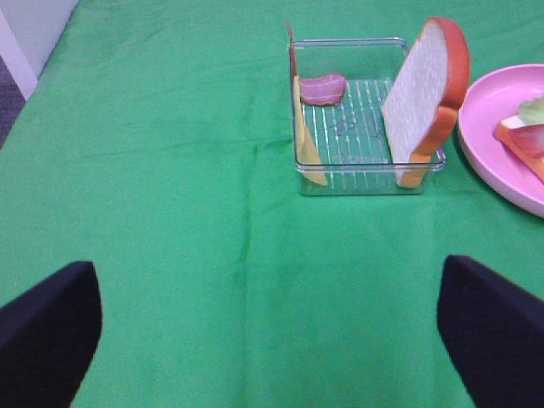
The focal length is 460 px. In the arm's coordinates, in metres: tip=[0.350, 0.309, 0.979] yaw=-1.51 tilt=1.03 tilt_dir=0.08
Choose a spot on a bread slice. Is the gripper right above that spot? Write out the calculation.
Bread slice: at (426, 96)
Spot straight below the gripper: below the image
Gap right in the image ≈ 0.135 m
Gap up in the image ≈ 0.245 m
Image right, in the arm's axes = (cos(yaw), sin(yaw)) = (cos(-1.51), sin(-1.51)) = (0.061, -0.998)
Image up, in the arm's axes = (-sin(yaw), cos(yaw)) = (0.998, 0.061)
Move = gap right × image right + gap up × image up = 0.135 × (0.061, -0.998) + 0.245 × (0.998, 0.061) = (0.253, -0.120) m
Target = tip + move = (0.350, 0.309) + (0.253, -0.120) = (0.603, 0.189) m
Distance to move = √(0.253² + (-0.120)²) = 0.280 m
Lined up (within 0.02 m)? 0.280 ≥ 0.02, so no
